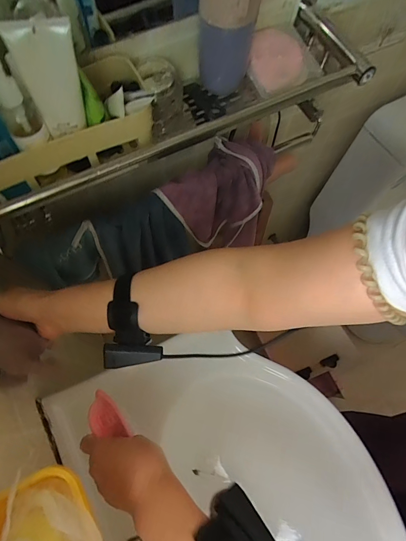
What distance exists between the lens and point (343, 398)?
109.7 centimetres

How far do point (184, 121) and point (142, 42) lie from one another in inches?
4.18

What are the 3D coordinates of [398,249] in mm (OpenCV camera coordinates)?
(128, -13, 222)

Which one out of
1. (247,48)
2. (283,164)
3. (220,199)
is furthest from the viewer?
(283,164)

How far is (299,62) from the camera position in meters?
0.474

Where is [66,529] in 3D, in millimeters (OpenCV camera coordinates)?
(-109, 207, 232)

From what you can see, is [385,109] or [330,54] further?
[385,109]

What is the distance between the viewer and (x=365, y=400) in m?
1.086

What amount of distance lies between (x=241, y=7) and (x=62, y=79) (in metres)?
0.200

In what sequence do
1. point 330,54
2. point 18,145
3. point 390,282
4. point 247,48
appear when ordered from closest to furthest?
point 390,282, point 18,145, point 247,48, point 330,54

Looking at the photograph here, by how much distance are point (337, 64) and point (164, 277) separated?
1.379 feet

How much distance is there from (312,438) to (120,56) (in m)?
0.613

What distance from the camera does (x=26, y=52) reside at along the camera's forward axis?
0.298m

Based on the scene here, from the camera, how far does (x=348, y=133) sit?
0.861 meters

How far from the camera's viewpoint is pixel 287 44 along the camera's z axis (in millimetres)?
468

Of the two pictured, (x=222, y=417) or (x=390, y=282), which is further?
(x=222, y=417)

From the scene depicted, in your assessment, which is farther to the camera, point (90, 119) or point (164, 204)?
point (164, 204)

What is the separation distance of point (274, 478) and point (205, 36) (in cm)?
64.8

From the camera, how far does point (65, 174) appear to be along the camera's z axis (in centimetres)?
40.7

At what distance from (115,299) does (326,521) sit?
48.1cm

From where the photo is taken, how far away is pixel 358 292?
0.245 metres

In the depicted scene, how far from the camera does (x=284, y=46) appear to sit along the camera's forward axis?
0.465 metres

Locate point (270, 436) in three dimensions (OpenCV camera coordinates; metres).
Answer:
(0.112, 0.279, 0.524)
